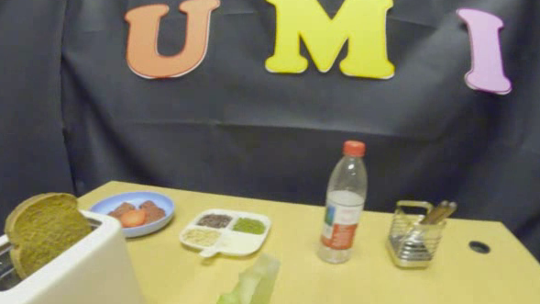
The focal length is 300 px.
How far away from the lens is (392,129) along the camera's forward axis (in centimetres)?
78.2

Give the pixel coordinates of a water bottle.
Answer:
(343,203)

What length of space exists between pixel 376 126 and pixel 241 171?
41.4cm

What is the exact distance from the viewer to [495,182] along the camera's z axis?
733mm

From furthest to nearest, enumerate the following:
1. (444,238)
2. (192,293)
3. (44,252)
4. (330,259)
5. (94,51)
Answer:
(94,51) > (444,238) > (330,259) > (192,293) > (44,252)

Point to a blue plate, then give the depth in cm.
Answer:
(152, 229), 53.5 cm

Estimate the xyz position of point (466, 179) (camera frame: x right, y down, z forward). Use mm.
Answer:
(609, 74, 766)

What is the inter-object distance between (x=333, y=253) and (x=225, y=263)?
18.6 centimetres

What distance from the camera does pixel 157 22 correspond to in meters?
0.814

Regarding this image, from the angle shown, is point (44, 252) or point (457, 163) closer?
point (44, 252)

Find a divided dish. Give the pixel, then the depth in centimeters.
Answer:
[225, 232], 54.3 centimeters

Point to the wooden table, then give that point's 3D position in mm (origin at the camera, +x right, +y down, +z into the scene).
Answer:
(364, 296), at (146, 244, 379)

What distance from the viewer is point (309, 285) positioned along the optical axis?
41.0 cm

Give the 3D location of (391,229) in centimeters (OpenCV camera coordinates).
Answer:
(24.1, 16.7, 52.9)

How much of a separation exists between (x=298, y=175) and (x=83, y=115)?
0.764 meters

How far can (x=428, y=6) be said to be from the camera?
685 millimetres

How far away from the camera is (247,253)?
1.571 ft

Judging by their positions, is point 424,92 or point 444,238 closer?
point 444,238

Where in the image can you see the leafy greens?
[249,296]

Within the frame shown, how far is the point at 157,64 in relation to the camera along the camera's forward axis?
0.837m

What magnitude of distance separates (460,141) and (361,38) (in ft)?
1.466

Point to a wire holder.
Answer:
[416,234]

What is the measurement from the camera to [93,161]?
0.905 metres
